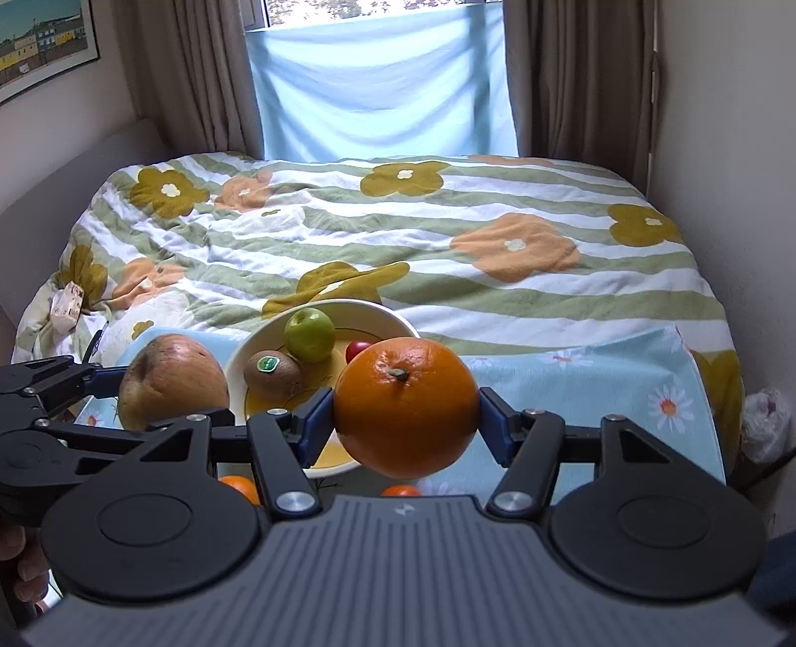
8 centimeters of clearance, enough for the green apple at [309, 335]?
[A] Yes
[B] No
[A]

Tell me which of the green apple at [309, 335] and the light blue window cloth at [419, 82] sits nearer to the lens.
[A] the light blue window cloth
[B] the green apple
[B]

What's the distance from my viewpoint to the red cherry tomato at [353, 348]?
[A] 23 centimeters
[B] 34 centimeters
[B]

